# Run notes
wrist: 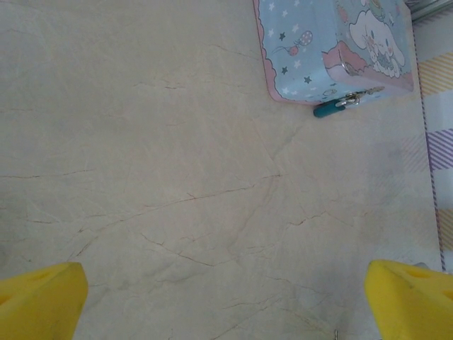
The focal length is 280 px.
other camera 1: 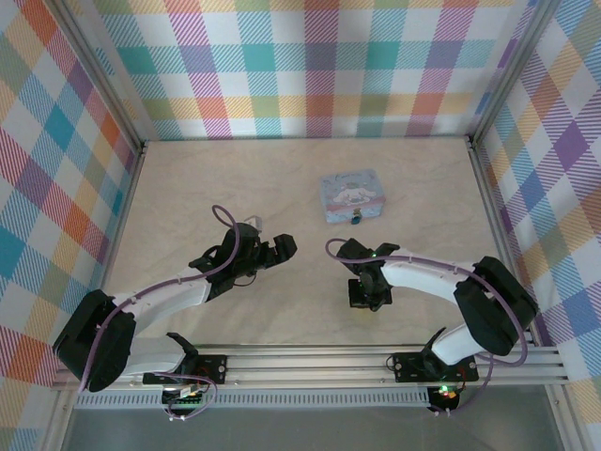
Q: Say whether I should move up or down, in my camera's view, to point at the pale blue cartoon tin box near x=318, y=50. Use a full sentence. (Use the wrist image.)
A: Judging by the wrist camera, the tool tip reaches alignment with the pale blue cartoon tin box near x=318, y=50 by moving up.
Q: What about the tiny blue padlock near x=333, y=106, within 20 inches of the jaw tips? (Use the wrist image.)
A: Yes
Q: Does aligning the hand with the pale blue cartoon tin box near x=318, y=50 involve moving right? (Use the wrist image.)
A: Yes
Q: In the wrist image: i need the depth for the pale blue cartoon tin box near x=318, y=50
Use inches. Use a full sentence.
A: The z-distance from the camera to the pale blue cartoon tin box near x=318, y=50 is 8.6 inches.
